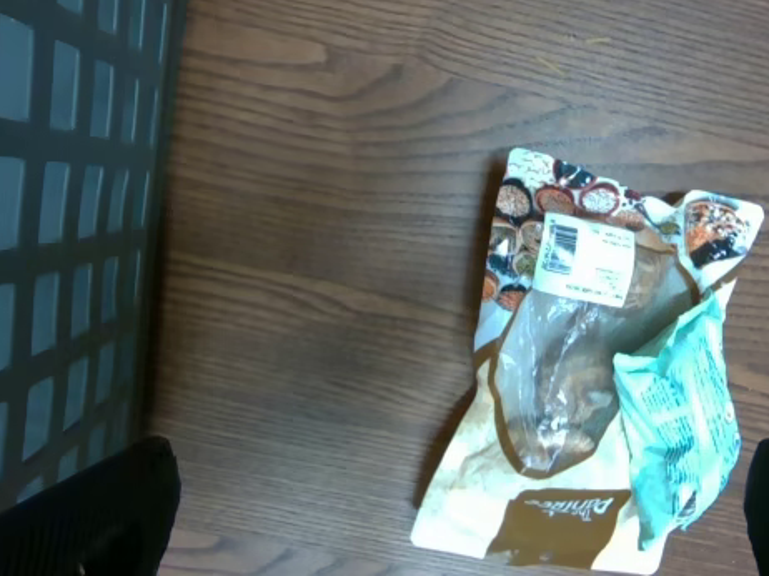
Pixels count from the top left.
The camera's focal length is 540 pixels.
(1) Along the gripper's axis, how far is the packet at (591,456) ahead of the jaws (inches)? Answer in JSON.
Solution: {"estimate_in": 5.9}
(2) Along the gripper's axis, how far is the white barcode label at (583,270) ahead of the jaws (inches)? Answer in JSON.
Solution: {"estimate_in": 7.0}
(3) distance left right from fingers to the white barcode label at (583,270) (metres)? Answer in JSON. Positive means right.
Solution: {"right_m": 0.065}
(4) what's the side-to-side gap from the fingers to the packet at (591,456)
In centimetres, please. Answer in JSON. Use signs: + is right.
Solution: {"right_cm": 7.4}
